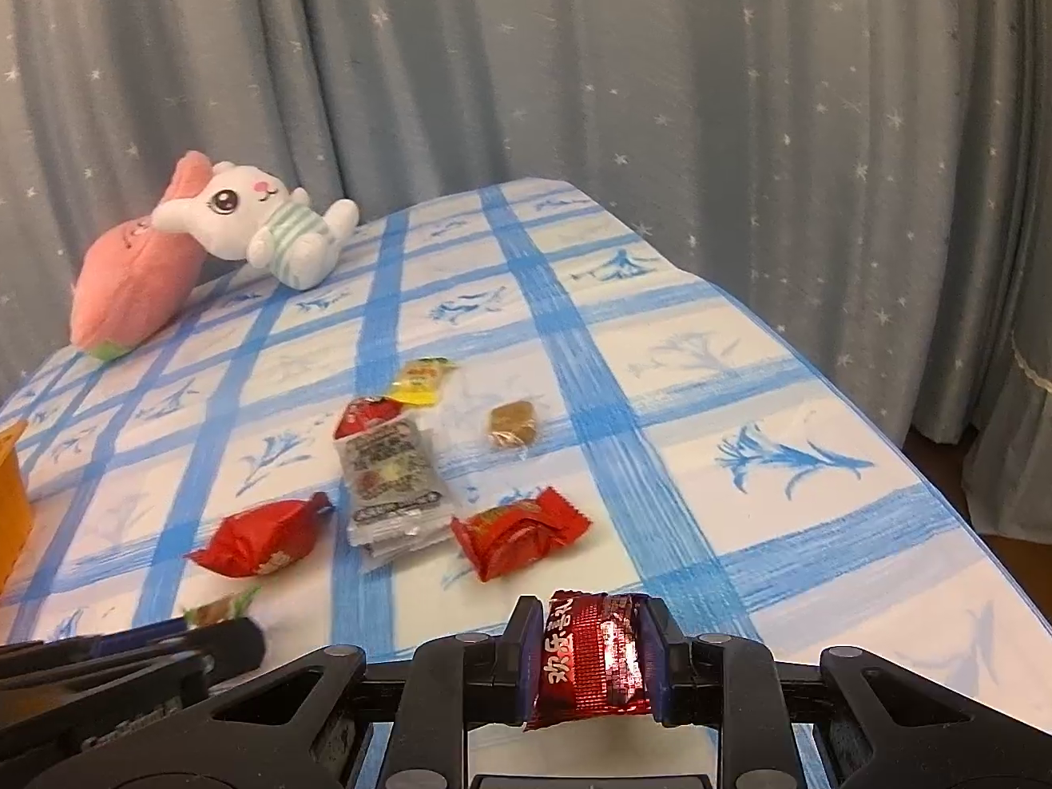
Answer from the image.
Question: I'm about to grab the small red pack at 505,538. How wide is it?
Answer: 0.023 metres

Question: How far from the camera would you say the dark red foil candy at 589,668 is?
Options: 0.120 metres | 0.216 metres
Answer: 0.120 metres

Question: How far away does the small red pack at 505,538 sit from the point where this was shot?
Options: 0.209 metres | 0.127 metres
Answer: 0.209 metres

Question: What is the length of the small red pack at 505,538 at its widest or tallest, whichever is longer?
Options: 0.075 metres | 0.125 metres | 0.045 metres | 0.208 metres
Answer: 0.045 metres

